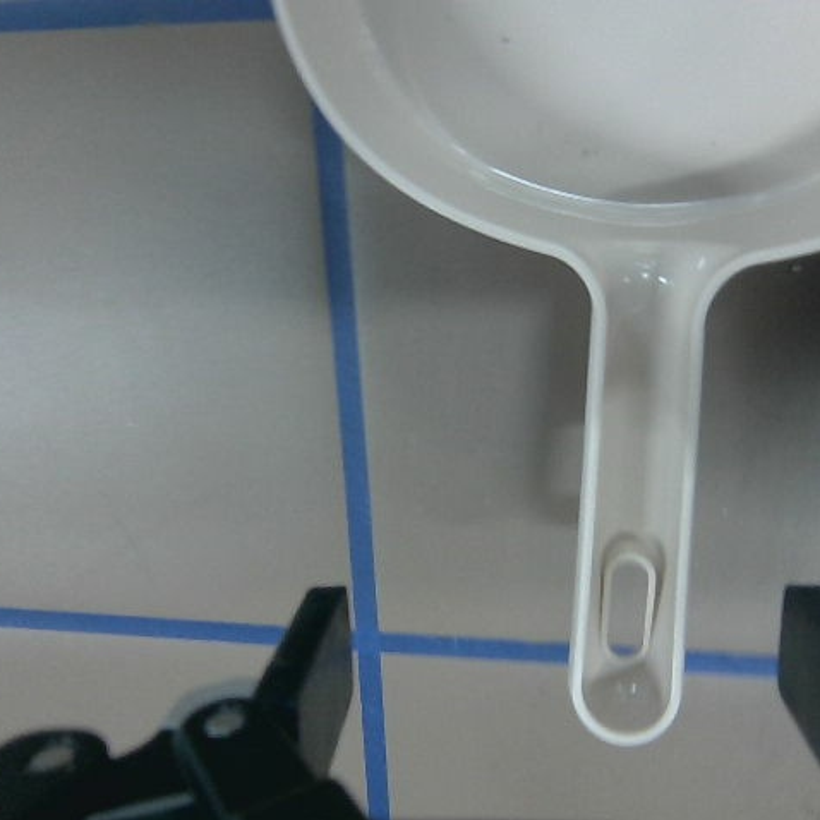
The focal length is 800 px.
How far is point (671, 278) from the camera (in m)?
0.220
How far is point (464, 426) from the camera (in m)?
0.297
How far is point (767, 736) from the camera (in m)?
0.319
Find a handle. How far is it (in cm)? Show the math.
Pixel: (651, 292)
Opposite edges: (647, 742), (655, 250)
Span in the image = √((655 − 647)² + (742 − 250)²) = 492 px
True span ≈ 13.4 cm
Distance = focal length × true span / span in the image = 800 × 13.4 / 492 = 21.8 cm
